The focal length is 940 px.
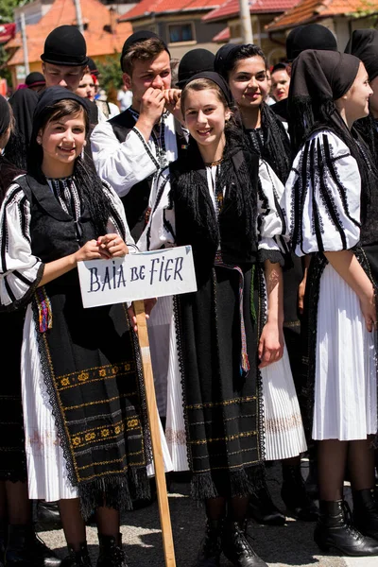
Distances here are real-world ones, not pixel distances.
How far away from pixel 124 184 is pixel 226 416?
1312mm

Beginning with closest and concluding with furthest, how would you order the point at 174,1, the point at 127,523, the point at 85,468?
the point at 85,468 < the point at 127,523 < the point at 174,1

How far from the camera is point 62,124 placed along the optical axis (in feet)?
12.7

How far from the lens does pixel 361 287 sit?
156 inches

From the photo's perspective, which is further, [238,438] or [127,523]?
[127,523]

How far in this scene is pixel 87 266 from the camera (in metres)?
3.73

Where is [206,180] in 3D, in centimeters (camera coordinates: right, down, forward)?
(7, -44, 402)

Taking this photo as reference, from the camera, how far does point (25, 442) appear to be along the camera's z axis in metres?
3.88

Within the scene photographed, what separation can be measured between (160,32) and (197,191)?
174 feet

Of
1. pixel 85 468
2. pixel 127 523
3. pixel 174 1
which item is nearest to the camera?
pixel 85 468

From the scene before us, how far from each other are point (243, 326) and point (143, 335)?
1.45ft

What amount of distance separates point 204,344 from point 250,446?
18.8 inches

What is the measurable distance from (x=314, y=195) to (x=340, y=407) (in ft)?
2.95

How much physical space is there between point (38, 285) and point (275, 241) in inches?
41.2

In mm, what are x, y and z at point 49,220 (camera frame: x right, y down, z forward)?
(-568, -256, 3844)

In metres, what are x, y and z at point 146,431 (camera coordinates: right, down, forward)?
(-0.18, 0.63, 4.00)

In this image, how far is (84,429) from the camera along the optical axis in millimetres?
3842

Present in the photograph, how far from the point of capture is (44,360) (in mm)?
3826

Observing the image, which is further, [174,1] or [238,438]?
[174,1]

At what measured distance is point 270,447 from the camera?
13.2ft

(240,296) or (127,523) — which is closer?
(240,296)

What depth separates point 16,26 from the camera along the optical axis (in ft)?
219

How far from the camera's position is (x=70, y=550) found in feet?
12.9
